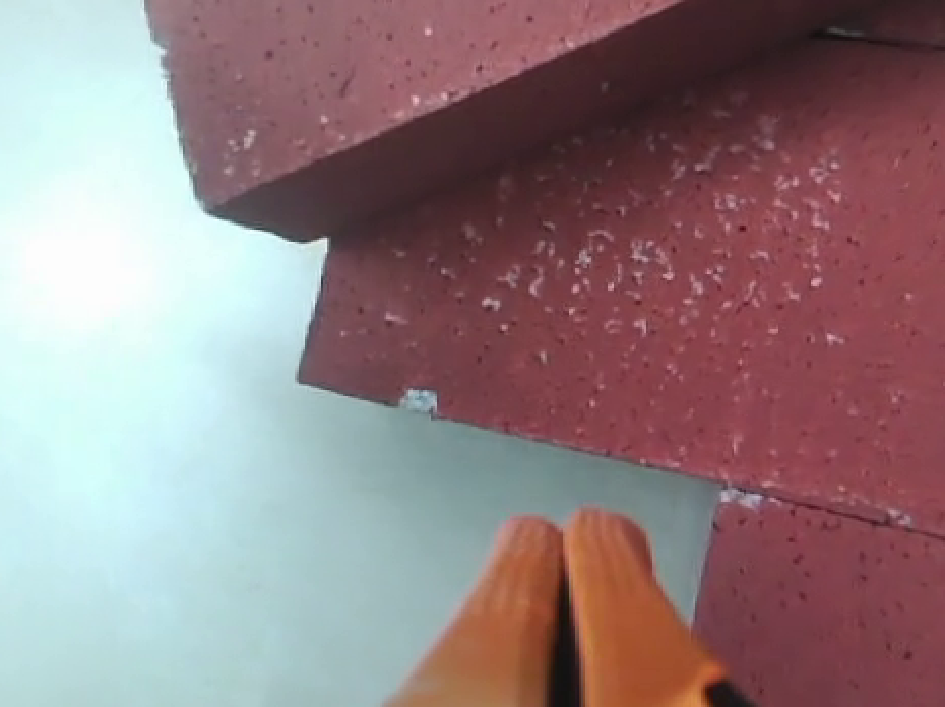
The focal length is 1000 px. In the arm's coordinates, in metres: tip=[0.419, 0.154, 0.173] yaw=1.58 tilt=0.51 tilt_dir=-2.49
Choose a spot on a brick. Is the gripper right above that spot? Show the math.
Brick: at (862, 279)
Where the gripper would land: (736, 474)
Gap right in the picture ≈ 0.030 m
Gap up in the picture ≈ 0.051 m
Picture right, in the arm's axes = (cos(yaw), sin(yaw)) = (cos(1.58), sin(1.58)) = (-0.009, 1.000)
Picture up, in the arm's axes = (-sin(yaw), cos(yaw)) = (-1.000, -0.009)
Move = gap right * picture right + gap up * picture up = 0.030 * (-0.009, 1.000) + 0.051 * (-1.000, -0.009) = (-0.051, 0.030) m
Target = tip + move = (0.419, 0.154) + (-0.051, 0.030) = (0.368, 0.184) m
Distance to move = sqrt((-0.051)^2 + 0.030^2) = 0.059 m
Lined up (within 0.02 m)? 0.059 >= 0.02, so no
